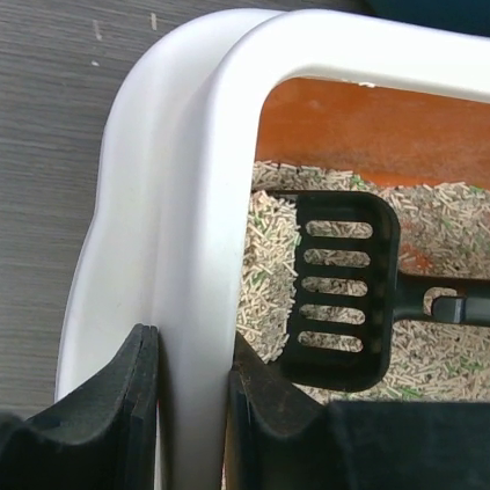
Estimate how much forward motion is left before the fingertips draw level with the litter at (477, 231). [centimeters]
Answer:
Still 12.2 centimeters.
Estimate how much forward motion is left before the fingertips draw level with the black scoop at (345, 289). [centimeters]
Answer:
Still 7.7 centimeters.
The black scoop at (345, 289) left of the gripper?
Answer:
no
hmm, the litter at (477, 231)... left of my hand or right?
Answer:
For the litter at (477, 231), it's right.
